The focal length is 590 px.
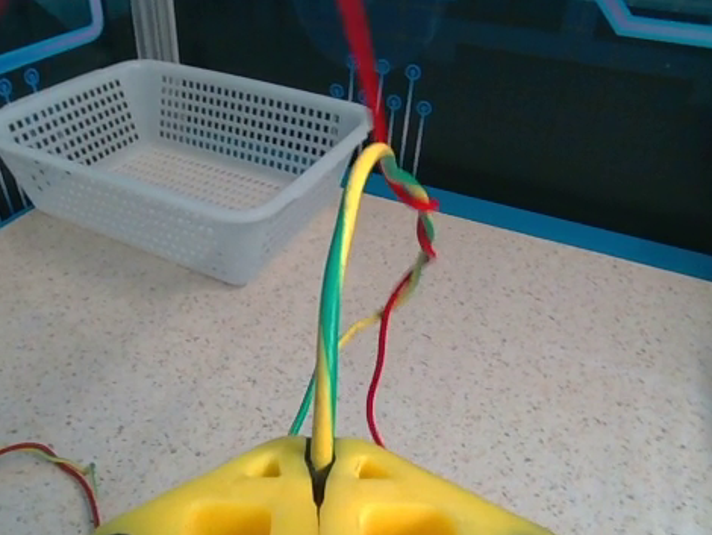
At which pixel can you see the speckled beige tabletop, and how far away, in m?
(615, 394), 0.469 m

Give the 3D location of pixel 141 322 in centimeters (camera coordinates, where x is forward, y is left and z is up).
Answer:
(49.5, 18.4, -4.7)

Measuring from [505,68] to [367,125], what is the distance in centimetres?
16.0

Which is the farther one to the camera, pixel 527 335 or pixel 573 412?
pixel 527 335

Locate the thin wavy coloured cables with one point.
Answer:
(329,303)

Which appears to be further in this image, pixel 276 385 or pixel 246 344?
pixel 246 344

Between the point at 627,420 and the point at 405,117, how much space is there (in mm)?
407

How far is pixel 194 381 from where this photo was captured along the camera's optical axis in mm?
448

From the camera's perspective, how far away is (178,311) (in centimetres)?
50.9

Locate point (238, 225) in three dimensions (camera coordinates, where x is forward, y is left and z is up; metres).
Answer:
(0.447, 0.090, 0.032)

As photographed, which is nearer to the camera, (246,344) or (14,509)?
(14,509)

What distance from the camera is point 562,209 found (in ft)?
2.259

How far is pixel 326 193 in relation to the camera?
622 mm

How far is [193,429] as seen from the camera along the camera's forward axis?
41.3cm

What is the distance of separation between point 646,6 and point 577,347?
0.318 m

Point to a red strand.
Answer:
[350, 31]

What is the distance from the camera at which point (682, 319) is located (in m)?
0.549

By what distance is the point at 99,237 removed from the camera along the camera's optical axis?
1.937 feet

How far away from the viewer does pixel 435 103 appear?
0.675m

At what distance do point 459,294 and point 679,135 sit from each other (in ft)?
0.904
